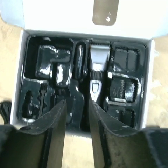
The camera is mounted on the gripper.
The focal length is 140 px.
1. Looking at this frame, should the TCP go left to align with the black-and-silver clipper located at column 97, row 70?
No
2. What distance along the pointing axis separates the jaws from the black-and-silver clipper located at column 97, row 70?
12.5 cm along the approach axis.
